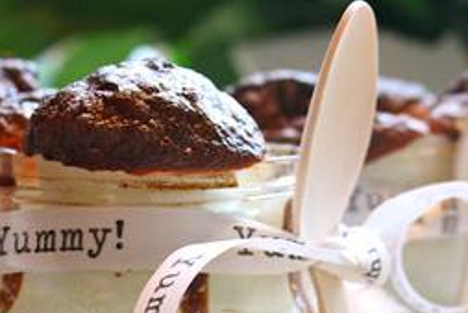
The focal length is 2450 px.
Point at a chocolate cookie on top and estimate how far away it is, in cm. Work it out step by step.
Pixel: (145, 123)
Opposite edges: (32, 117), (258, 126)
Size in pixels = √((258 − 32)² + (126 − 117)²) = 226 px
Actual size ≈ 4.6 cm
Depth = focal length × actual size ÷ size in pixels = 2450 × 4.6 ÷ 226 = 49.9 cm
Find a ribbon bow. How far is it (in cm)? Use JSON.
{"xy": [298, 256], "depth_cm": 51.0}
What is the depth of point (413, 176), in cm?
60.2
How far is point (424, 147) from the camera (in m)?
0.600
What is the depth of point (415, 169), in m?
0.601
